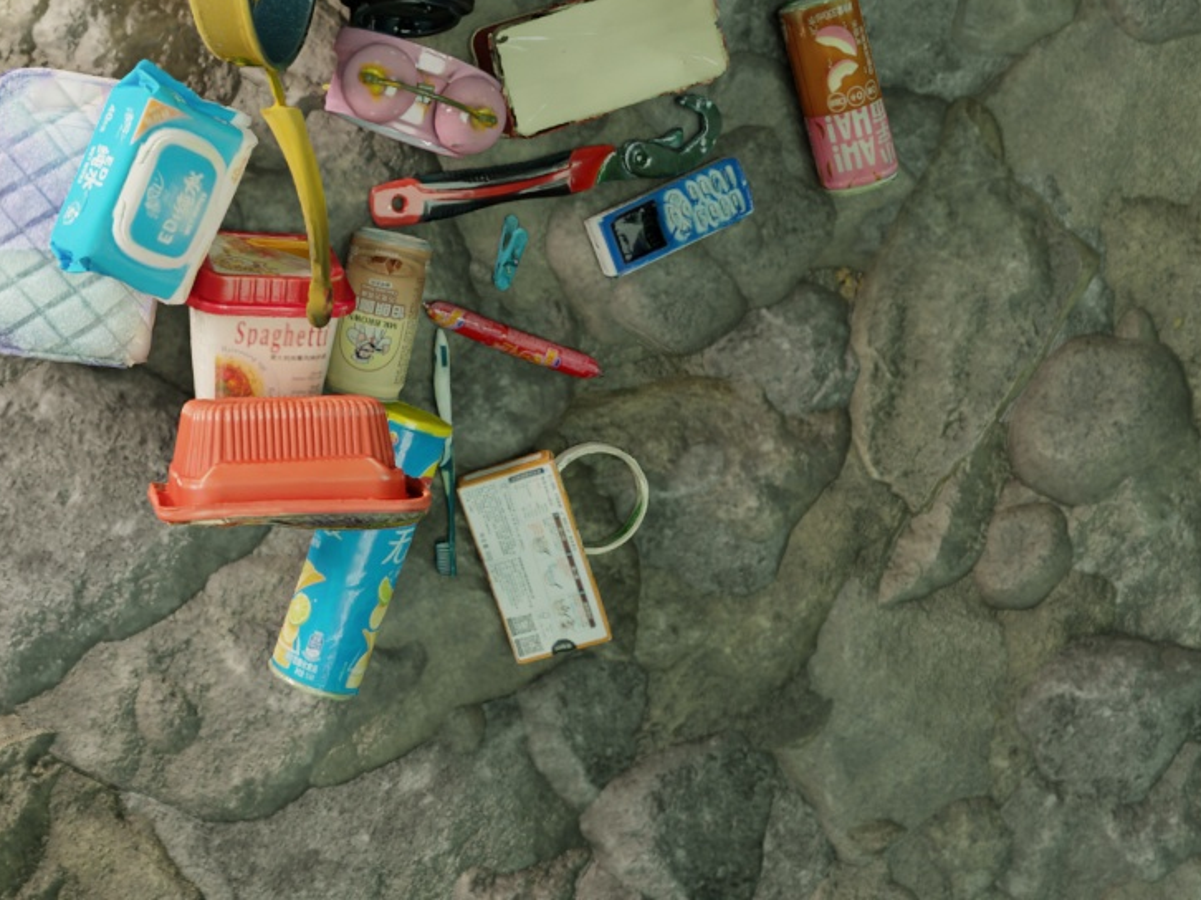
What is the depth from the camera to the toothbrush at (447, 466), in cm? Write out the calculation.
Edges: (443, 328), (447, 576)
Real span across the line of sight ≈ 18.5 cm
Span in pixels = √((447 − 443)² + (576 − 328)²) = 248 px
Focal length ≈ 1520 px
Distance = focal length × real span / span in pixels = 1520 × 18.5 / 248 = 113.4 cm
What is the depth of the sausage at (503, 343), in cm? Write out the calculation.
Edges: (424, 307), (600, 374)
Real span across the line of sight ≈ 13.9 cm
Span in pixels = √((600 − 424)² + (374 − 307)²) = 188 px
Distance = focal length × real span / span in pixels = 1520 × 13.9 / 188 = 112.4 cm
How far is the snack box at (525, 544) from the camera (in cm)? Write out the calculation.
Edges: (501, 464), (564, 651)
Real span across the line of sight ≈ 14.8 cm
Span in pixels = √((564 − 501)² + (651 − 464)²) = 197 px
Distance = focal length × real span / span in pixels = 1520 × 14.8 / 197 = 114.2 cm
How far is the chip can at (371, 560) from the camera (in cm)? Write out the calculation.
Edges: (414, 407), (307, 691)
Real span across the line of sight ≈ 22.0 cm
Span in pixels = √((414 − 307)² + (691 − 407)²) = 303 px
Distance = focal length × real span / span in pixels = 1520 × 22.0 / 303 = 110.4 cm
